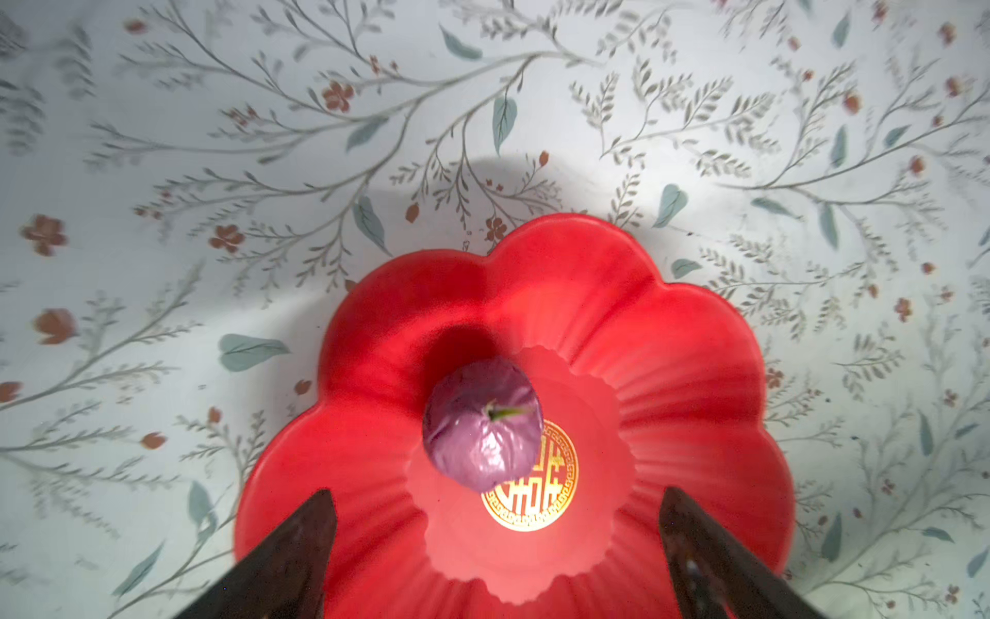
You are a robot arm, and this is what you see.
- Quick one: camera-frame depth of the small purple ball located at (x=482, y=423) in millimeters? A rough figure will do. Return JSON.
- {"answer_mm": 142}
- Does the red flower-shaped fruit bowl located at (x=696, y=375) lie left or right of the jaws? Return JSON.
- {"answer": "right"}
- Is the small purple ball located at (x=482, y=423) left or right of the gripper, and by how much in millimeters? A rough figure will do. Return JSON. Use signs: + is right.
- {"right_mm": -4}
